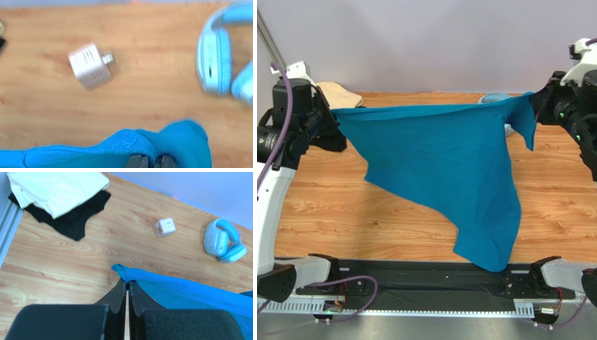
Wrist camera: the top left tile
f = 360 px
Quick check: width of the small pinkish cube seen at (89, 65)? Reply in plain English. The small pinkish cube seen at (89, 65): about 81 millimeters.
